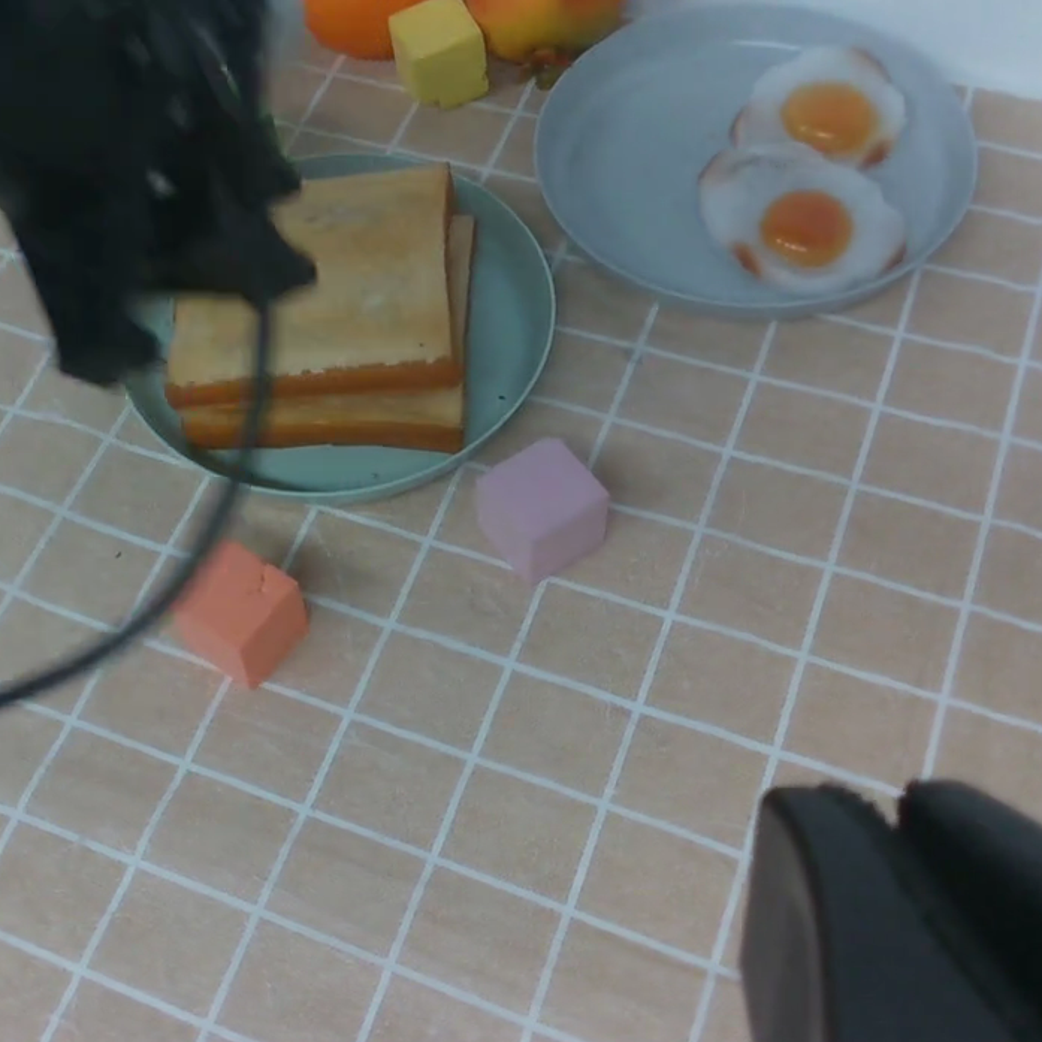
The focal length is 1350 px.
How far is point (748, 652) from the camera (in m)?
0.495
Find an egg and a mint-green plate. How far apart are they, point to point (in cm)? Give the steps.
Egg: at (800, 217), depth ≈ 58.0 cm
Mint-green plate: at (322, 474), depth ≈ 55.3 cm
Offset across the image ≈ 23.2 cm
Depth offset = 58.0 - 55.3 = 2.7 cm
Distance = sqrt(offset across the image^2 + depth offset^2) = sqrt(23.2^2 + 2.7^2) = 23.4 cm
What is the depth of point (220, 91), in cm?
37.7
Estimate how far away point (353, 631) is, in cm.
51.7
